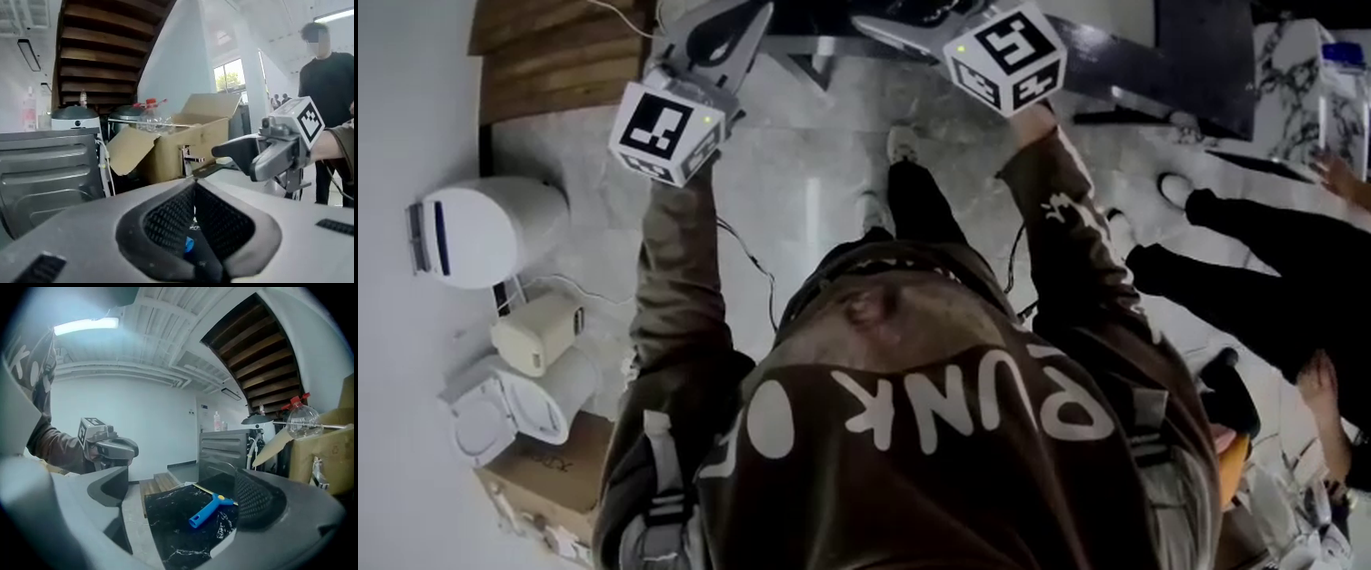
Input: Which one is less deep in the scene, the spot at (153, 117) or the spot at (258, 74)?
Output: The spot at (153, 117)
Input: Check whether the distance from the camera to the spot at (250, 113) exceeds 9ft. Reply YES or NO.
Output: NO
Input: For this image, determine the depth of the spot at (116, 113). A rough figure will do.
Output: About 5ft
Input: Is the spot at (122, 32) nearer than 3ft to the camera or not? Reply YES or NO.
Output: NO
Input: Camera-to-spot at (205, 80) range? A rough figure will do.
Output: About 4ft
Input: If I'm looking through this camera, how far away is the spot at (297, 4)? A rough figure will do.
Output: About 3ft
